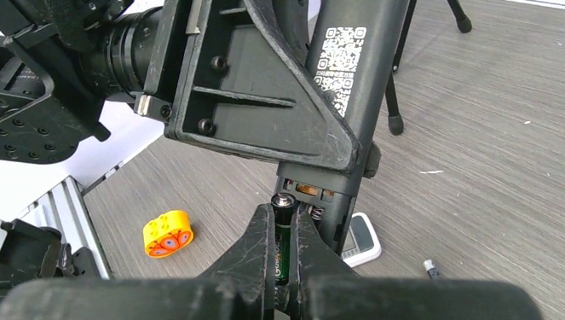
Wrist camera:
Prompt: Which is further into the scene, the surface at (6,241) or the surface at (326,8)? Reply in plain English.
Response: Of the surface at (6,241) and the surface at (326,8), the camera is farther from the surface at (6,241).

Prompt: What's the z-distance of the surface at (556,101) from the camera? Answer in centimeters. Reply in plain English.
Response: The z-distance from the camera to the surface at (556,101) is 41.8 cm.

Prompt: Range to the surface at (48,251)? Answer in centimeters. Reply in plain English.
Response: The surface at (48,251) has a depth from the camera of 40.6 cm.

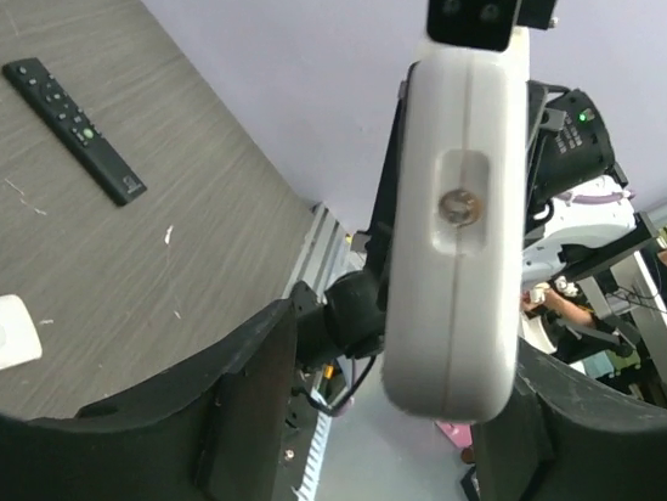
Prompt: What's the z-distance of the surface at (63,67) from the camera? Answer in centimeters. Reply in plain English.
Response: The z-distance from the camera to the surface at (63,67) is 54.3 cm.

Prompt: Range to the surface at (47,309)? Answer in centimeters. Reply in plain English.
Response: The surface at (47,309) has a depth from the camera of 41.4 cm.

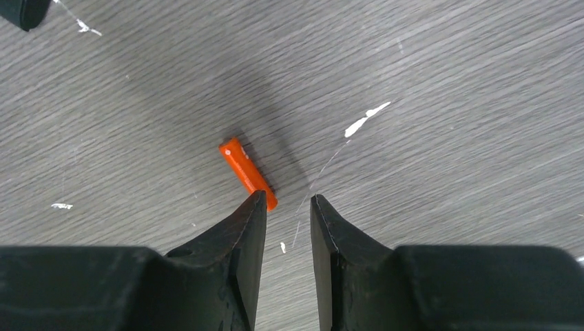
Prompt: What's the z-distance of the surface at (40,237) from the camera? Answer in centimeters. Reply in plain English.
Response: The z-distance from the camera to the surface at (40,237) is 16.9 cm.

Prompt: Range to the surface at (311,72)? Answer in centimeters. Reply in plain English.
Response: The surface at (311,72) has a depth from the camera of 13.8 cm.

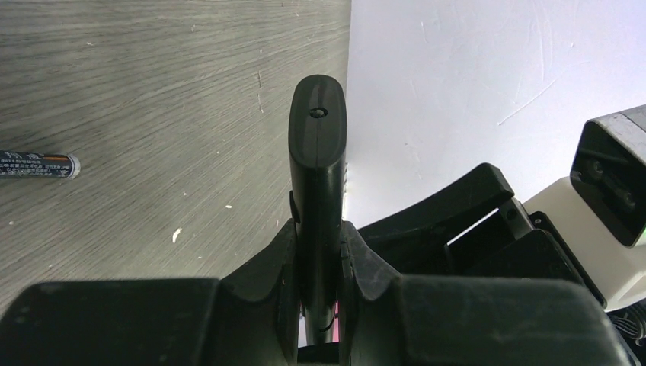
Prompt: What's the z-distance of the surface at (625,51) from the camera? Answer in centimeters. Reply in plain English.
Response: The z-distance from the camera to the surface at (625,51) is 54.1 cm.

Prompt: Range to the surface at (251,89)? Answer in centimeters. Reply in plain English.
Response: The surface at (251,89) has a depth from the camera of 28.2 cm.

